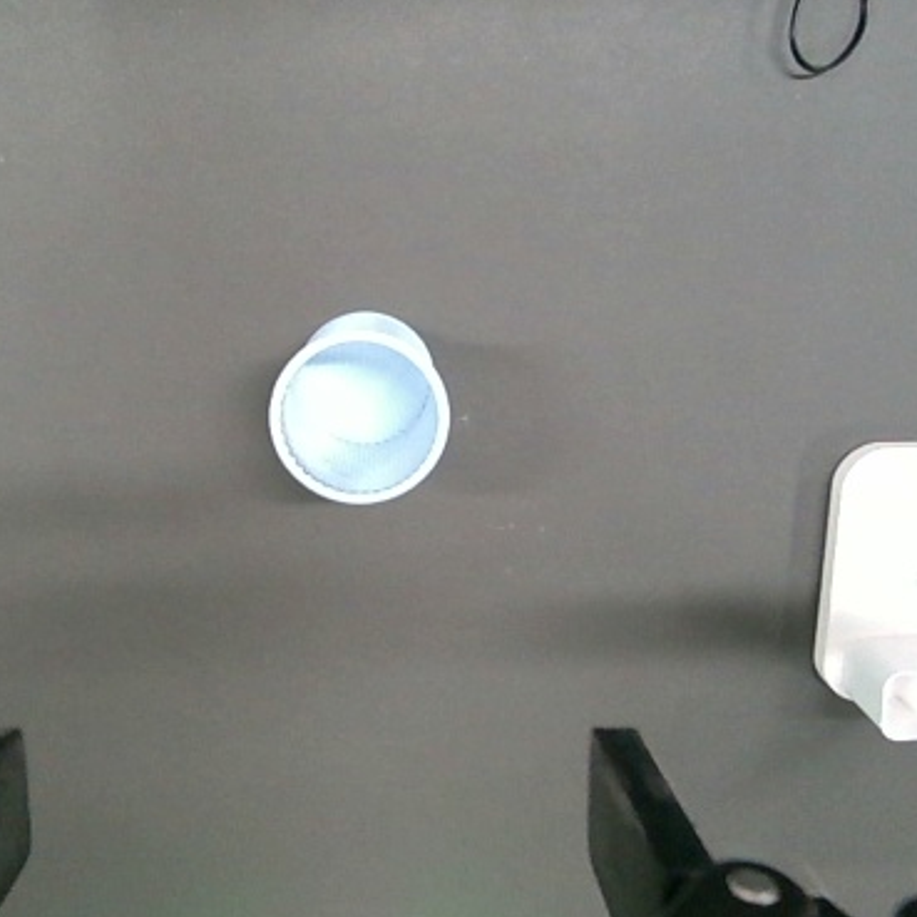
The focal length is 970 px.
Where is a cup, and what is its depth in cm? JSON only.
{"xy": [359, 413], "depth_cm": 57.2}
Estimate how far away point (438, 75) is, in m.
0.534
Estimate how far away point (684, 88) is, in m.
0.533
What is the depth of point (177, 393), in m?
0.581
